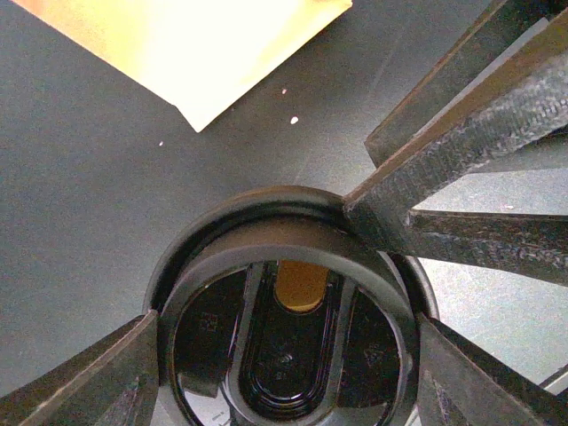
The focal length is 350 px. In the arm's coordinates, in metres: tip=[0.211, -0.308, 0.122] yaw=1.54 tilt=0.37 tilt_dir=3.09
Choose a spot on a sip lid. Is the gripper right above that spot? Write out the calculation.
Sip lid: pixel (284, 328)
Going straight down, the gripper lands at: (287, 335)
Error right in the picture ≈ -0.001 m
Error up in the picture ≈ 0.003 m
Picture right, in the arm's axes = (cos(yaw), sin(yaw)) = (cos(1.54), sin(1.54)) = (0.031, 1.000)
Picture up, in the arm's axes = (-sin(yaw), cos(yaw)) = (-1.000, 0.031)
Move = error right × picture right + error up × picture up = -0.001 × (0.031, 1.000) + 0.003 × (-1.000, 0.031) = (-0.003, -0.001) m
Target = tip + move = (0.211, -0.308) + (-0.003, -0.001) = (0.208, -0.309) m
Distance to move = √((-0.003)² + (-0.001)²) = 0.003 m
Lined up (within 0.02 m)? 0.003 < 0.02, so yes
